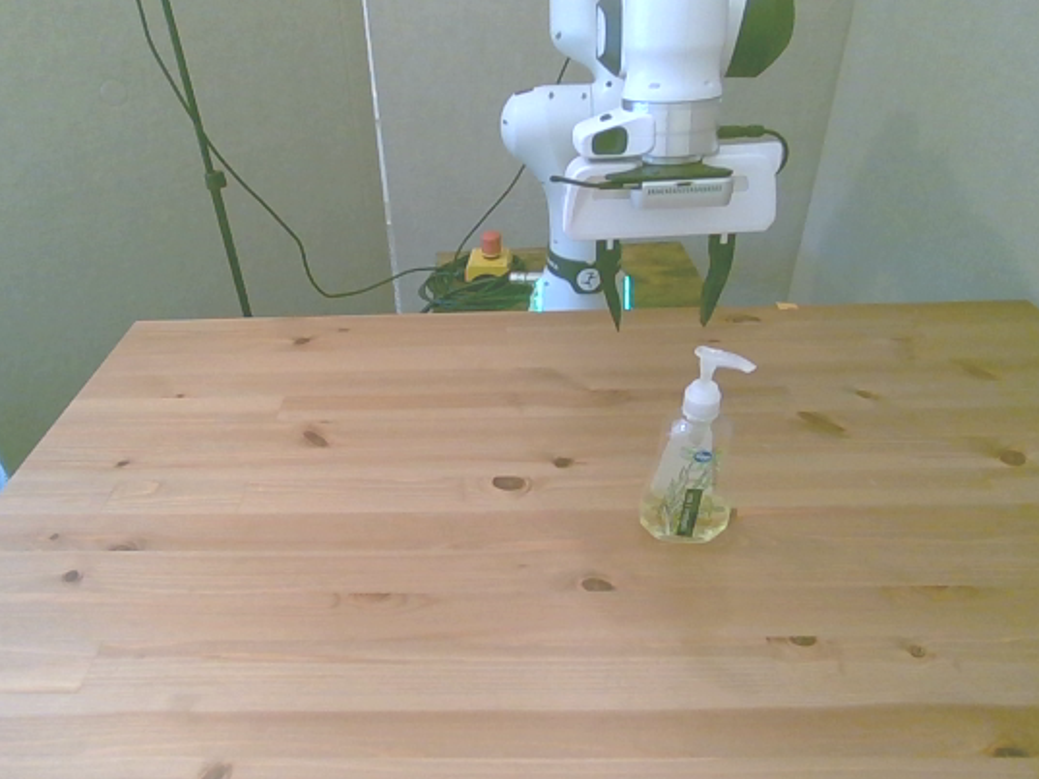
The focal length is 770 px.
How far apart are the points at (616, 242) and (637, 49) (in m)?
0.172
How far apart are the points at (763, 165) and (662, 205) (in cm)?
9.3
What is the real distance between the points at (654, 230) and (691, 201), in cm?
4.1
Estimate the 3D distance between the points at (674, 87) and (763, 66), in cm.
14.0
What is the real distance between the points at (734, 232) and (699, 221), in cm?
3.9
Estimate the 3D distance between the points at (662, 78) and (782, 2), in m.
0.156
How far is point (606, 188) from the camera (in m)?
0.704
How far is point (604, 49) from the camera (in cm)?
69.6
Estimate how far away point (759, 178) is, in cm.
69.3
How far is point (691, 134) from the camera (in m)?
0.653
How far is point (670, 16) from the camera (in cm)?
61.3
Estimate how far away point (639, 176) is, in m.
0.695
